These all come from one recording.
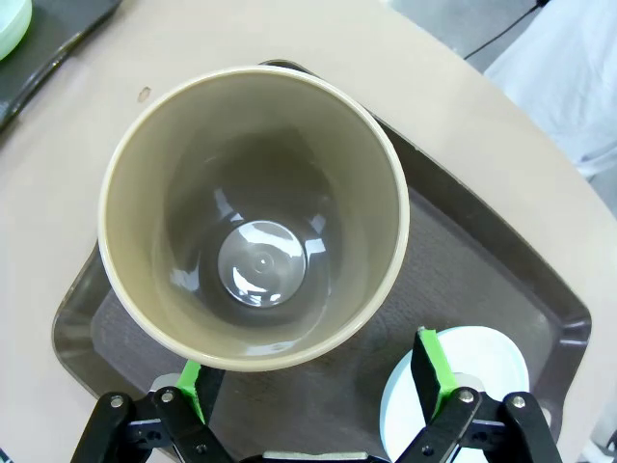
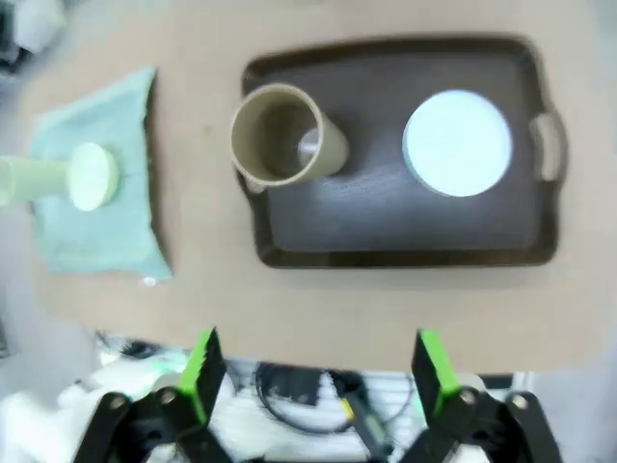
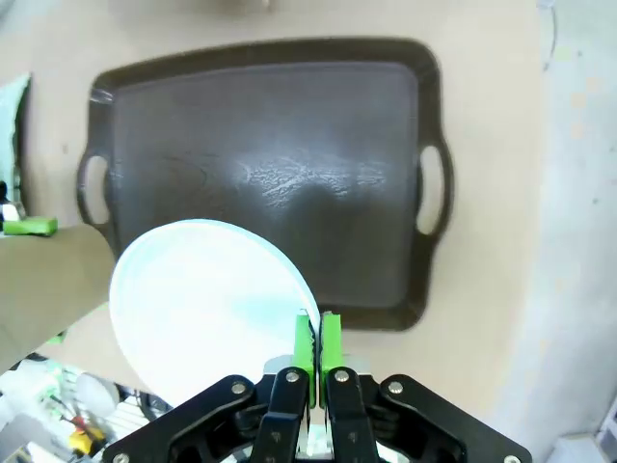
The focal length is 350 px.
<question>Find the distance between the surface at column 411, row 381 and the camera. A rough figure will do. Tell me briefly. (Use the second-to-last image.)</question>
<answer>Somewhere near 61cm.</answer>
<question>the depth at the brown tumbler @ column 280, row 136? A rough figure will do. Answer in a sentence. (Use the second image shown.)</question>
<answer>The camera is 40cm from the brown tumbler @ column 280, row 136.</answer>
